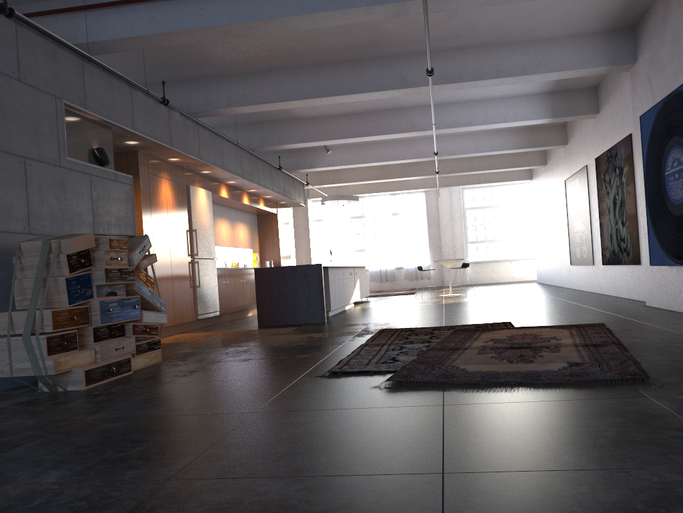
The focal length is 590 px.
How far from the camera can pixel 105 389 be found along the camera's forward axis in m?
4.65

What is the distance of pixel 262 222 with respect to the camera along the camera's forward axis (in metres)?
15.4

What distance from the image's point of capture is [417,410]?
325cm

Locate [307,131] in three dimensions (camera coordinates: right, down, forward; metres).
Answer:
(-1.20, -2.80, 11.99)

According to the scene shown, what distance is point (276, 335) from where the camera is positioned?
26.2 ft

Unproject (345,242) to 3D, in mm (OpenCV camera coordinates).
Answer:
(-826, -1054, 23415)

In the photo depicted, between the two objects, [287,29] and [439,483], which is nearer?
[439,483]

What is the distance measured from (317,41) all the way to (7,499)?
710cm

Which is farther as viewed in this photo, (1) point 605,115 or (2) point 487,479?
(1) point 605,115

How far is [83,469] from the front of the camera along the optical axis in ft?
8.49

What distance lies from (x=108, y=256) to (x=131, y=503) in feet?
11.7

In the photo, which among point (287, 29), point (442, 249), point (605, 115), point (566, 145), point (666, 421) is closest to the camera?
point (666, 421)

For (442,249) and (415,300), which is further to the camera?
(442,249)

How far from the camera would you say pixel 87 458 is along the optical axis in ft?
9.05

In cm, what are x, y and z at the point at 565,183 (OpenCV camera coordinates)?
(492, -213, 1465)

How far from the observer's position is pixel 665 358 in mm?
4295

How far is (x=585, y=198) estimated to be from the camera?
12.7 meters

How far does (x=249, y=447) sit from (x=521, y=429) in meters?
1.27

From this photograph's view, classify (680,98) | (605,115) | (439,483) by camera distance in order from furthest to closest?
(605,115), (680,98), (439,483)

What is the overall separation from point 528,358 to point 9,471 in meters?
3.42

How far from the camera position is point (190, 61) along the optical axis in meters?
8.51

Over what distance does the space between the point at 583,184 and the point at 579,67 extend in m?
4.74

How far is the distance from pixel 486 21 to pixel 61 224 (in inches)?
227
